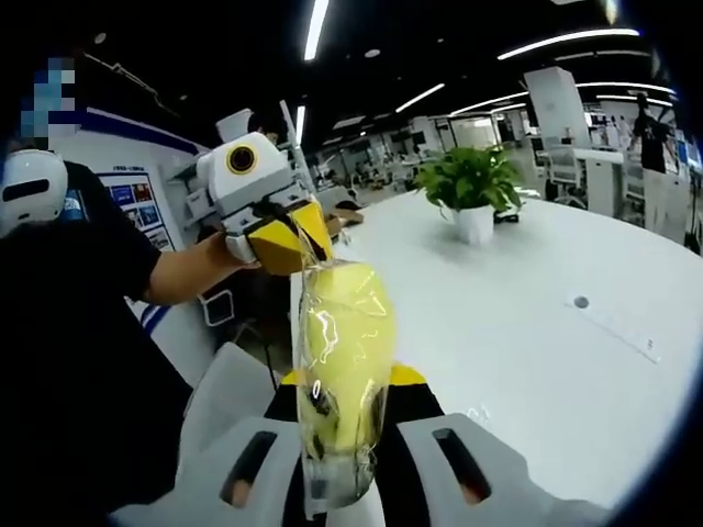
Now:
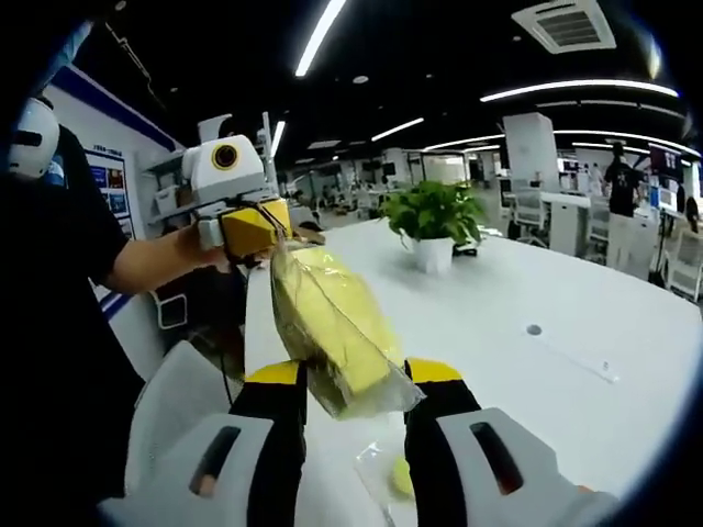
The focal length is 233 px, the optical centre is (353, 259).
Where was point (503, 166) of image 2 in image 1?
[532, 124]
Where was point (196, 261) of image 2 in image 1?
[229, 267]
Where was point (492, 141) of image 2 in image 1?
[517, 99]
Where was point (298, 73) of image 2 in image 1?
[306, 57]
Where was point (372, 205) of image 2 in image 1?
[407, 177]
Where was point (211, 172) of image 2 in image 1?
[229, 179]
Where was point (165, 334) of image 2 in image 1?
[214, 330]
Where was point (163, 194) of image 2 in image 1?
[194, 197]
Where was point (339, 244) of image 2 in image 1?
[379, 221]
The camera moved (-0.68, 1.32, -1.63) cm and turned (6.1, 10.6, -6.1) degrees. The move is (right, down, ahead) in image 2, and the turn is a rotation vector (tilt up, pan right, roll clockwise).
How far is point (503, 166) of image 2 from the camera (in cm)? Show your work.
Match in image 1: (532, 124)
Lens distortion: too large to triangulate
Depth ≈ 434.5 cm
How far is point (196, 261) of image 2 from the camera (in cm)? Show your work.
Match in image 1: (229, 267)
Lens distortion: too large to triangulate
Depth ≈ 24.8 cm
